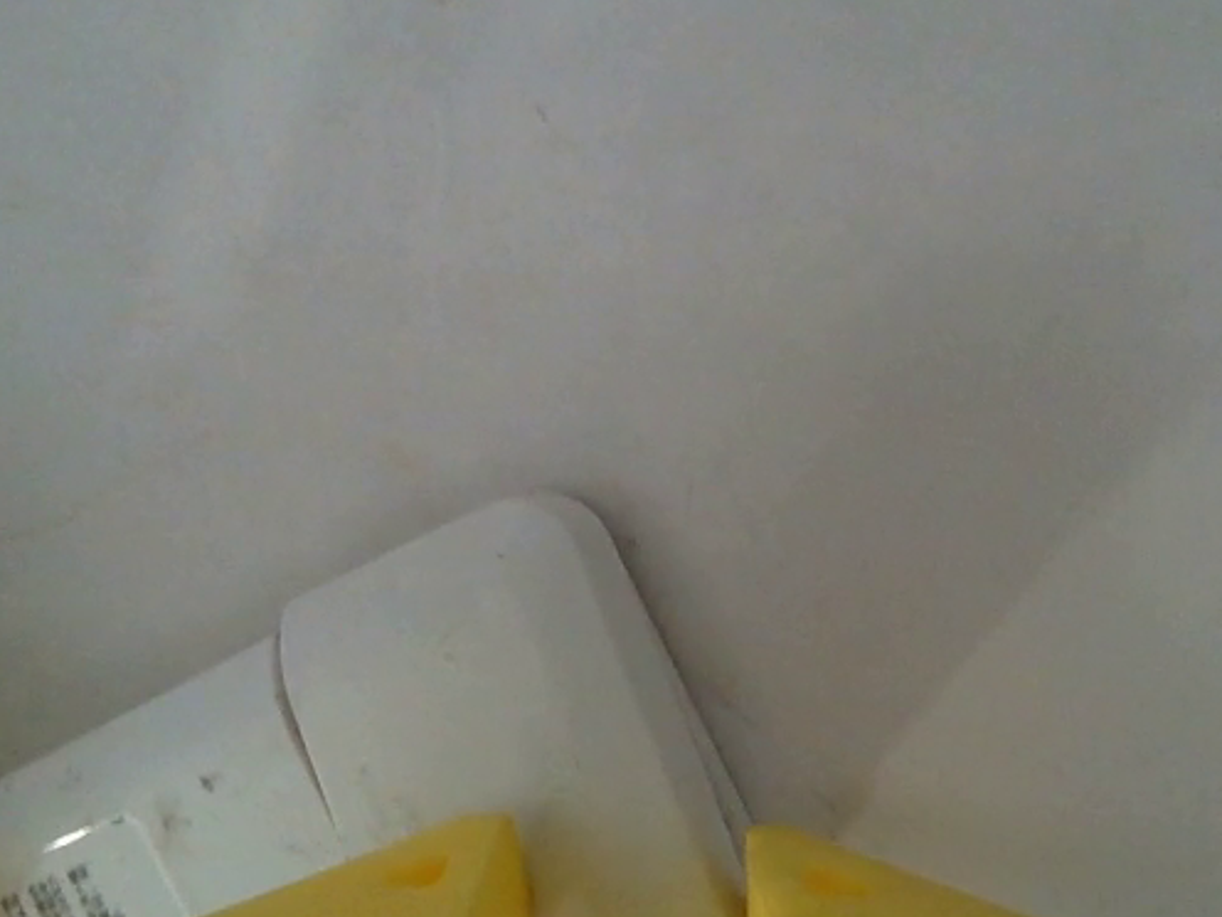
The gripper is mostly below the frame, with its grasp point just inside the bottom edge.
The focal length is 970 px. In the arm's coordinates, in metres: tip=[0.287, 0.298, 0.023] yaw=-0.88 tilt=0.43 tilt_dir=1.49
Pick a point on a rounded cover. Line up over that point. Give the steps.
Rounded cover: pixel (471, 679)
Going straight down, the gripper lands at: (627, 876)
Error right in the picture ≈ -0.016 m
Error up in the picture ≈ 0.018 m
Picture right, in the arm's axes = (cos(yaw), sin(yaw)) = (cos(-0.88), sin(-0.88)) = (0.637, -0.771)
Picture up, in the arm's axes = (-sin(yaw), cos(yaw)) = (0.771, 0.637)
Move = error right × picture right + error up × picture up = -0.016 × (0.637, -0.771) + 0.018 × (0.771, 0.637) = (0.004, 0.024) m
Goal = tip + move = (0.287, 0.298) + (0.004, 0.024) = (0.291, 0.322) m
Distance to move = √(0.004² + 0.024²) = 0.024 m
Lined up before the move (within 0.02 m)? 0.024 ≥ 0.02, so no
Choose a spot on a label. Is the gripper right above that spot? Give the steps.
Label: pixel (65, 913)
Going straight down, the gripper lands at: (627, 876)
Error right in the picture ≈ -0.069 m
Error up in the picture ≈ -0.016 m
Picture right, in the arm's axes = (cos(yaw), sin(yaw)) = (cos(-0.88), sin(-0.88)) = (0.637, -0.771)
Picture up, in the arm's axes = (-sin(yaw), cos(yaw)) = (0.771, 0.637)
Move = error right × picture right + error up × picture up = -0.069 × (0.637, -0.771) + (-0.016) × (0.771, 0.637) = (-0.056, 0.043) m
Goal = tip + move = (0.287, 0.298) + (-0.056, 0.043) = (0.231, 0.341) m
Distance to move = √((-0.056)² + 0.043²) = 0.071 m
Lined up (within 0.02 m)? 0.071 ≥ 0.02, so no
